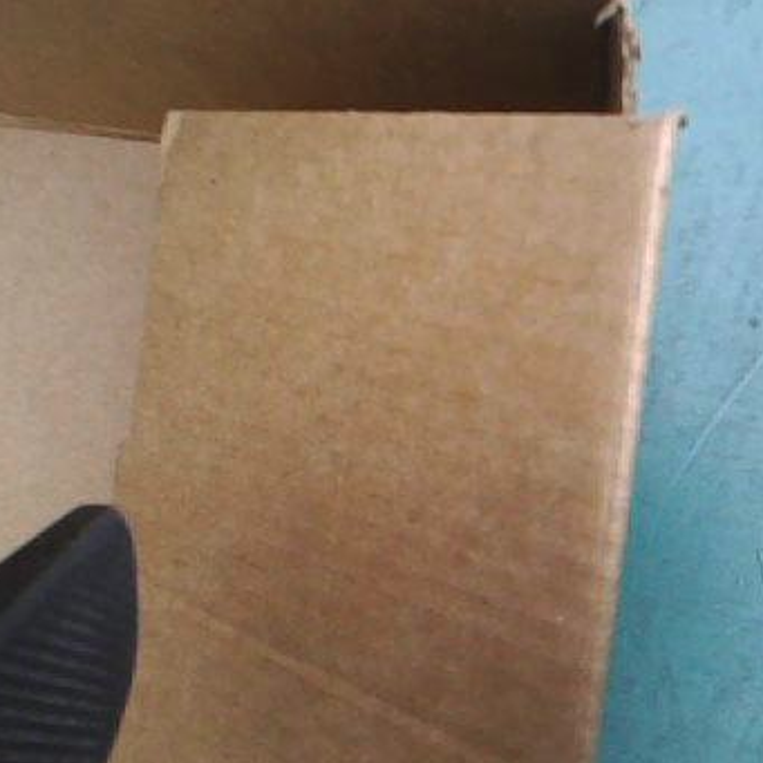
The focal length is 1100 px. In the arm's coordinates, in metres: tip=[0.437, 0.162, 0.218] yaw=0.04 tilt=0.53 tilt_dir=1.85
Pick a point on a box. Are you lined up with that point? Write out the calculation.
Box: pixel (240, 233)
Where the gripper would land: (472, 576)
Error right in the picture ≈ -0.041 m
Error up in the picture ≈ 0.051 m
Picture right, in the arm's axes = (cos(yaw), sin(yaw)) = (cos(0.04), sin(0.04)) = (0.999, 0.040)
Picture up, in the arm's axes = (-sin(yaw), cos(yaw)) = (-0.040, 0.999)
Move = error right × picture right + error up × picture up = -0.041 × (0.999, 0.040) + 0.051 × (-0.040, 0.999) = (-0.043, 0.049) m
Goal = tip + move = (0.437, 0.162) + (-0.043, 0.049) = (0.394, 0.211) m
Distance to move = √((-0.043)² + 0.049²) = 0.065 m
Lined up (within 0.02 m)? 0.065 ≥ 0.02, so no
